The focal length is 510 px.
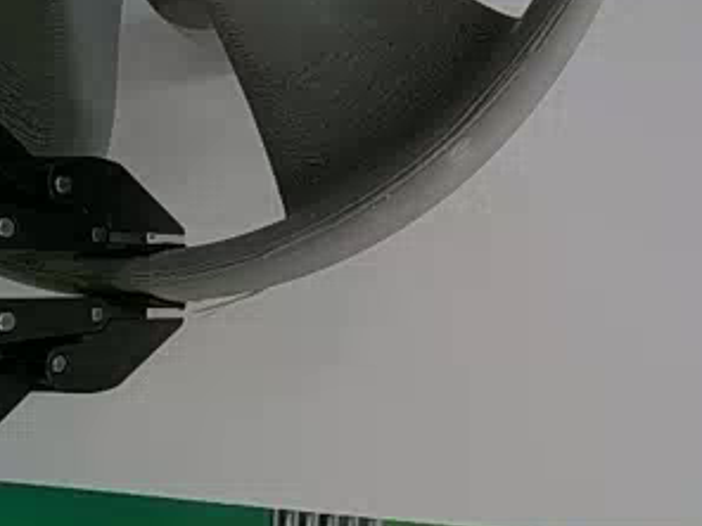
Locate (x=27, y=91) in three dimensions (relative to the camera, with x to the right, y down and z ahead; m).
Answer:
(-0.098, -0.052, 0.164)

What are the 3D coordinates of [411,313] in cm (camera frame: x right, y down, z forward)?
(3.6, 3.0, 30.0)

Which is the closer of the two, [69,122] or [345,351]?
[69,122]

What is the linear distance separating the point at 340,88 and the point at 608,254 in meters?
0.207

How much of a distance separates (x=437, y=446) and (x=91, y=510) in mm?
343

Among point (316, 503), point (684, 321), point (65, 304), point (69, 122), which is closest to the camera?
point (65, 304)

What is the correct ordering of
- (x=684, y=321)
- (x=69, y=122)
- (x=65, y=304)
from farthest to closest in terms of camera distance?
(x=684, y=321)
(x=69, y=122)
(x=65, y=304)

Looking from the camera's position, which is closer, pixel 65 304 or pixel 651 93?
pixel 65 304

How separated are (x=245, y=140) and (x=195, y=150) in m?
0.031

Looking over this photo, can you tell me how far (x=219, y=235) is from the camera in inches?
12.50

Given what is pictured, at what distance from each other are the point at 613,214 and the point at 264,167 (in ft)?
0.673

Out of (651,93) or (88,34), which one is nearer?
(88,34)

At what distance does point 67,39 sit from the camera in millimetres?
162

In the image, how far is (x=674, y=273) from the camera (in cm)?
27.6

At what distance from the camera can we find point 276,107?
15.0 cm

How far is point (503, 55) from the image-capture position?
11.7cm

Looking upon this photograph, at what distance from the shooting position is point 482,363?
0.294 metres

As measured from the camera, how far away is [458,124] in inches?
4.58

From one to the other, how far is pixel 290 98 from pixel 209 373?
8.54 inches

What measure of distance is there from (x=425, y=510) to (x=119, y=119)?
0.303 m

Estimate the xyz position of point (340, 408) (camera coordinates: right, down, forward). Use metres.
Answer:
(-0.006, 0.088, 0.308)

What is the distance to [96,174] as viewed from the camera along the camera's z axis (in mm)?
125

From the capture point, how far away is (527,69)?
11.4 centimetres
